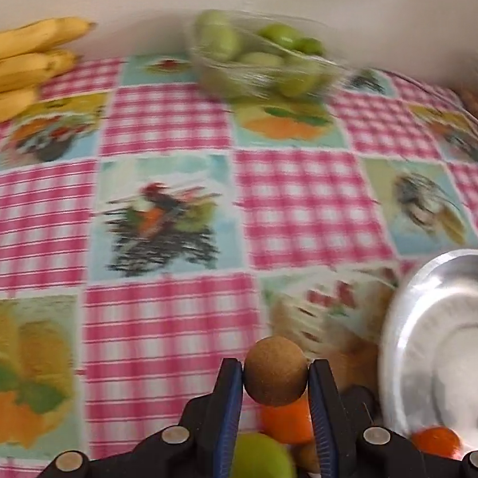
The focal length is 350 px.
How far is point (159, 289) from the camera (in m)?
0.239
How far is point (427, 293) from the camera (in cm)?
26.7
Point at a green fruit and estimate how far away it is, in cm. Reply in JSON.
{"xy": [263, 473], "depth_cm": 15.5}
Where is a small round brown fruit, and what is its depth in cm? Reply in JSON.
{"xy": [275, 367], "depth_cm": 11.3}
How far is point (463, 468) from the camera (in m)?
0.062
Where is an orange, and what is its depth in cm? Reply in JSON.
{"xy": [438, 439], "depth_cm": 19.8}
